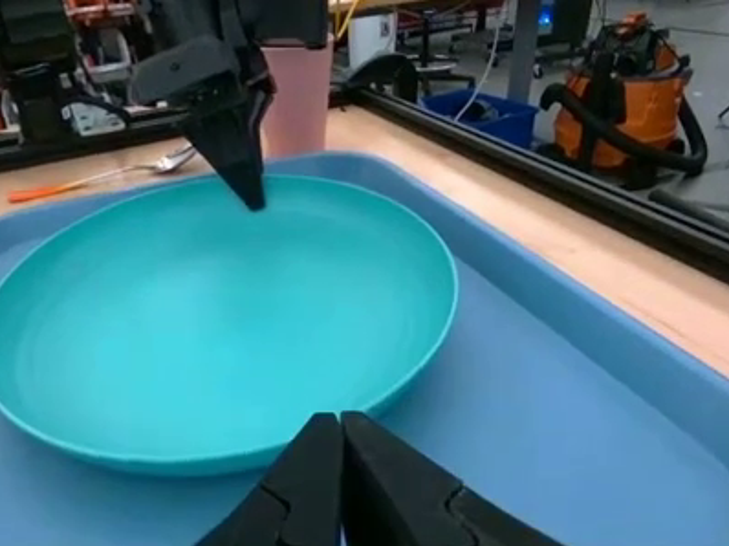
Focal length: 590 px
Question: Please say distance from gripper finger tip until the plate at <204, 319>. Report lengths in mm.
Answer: 258 mm

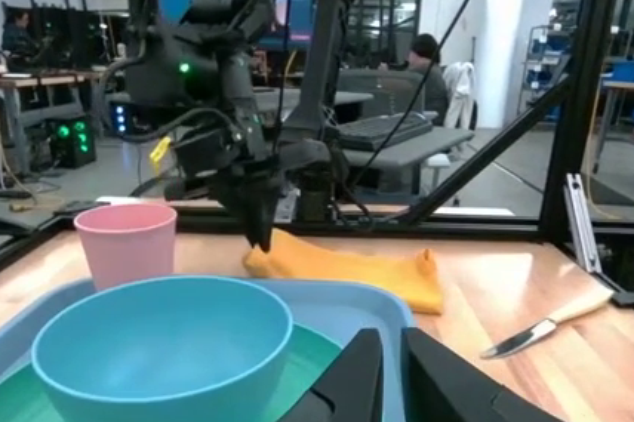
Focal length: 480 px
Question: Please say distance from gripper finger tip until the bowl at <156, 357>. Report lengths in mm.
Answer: 280 mm

